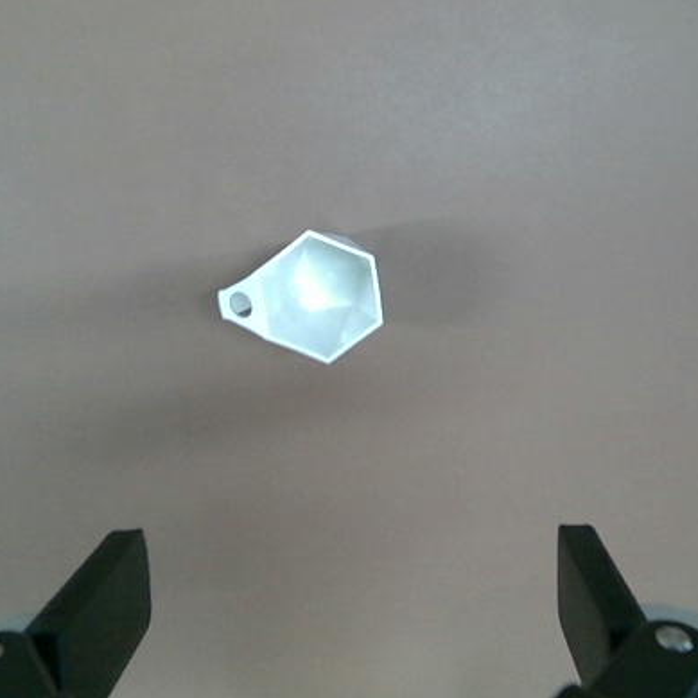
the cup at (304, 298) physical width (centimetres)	10
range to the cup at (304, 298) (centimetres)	53
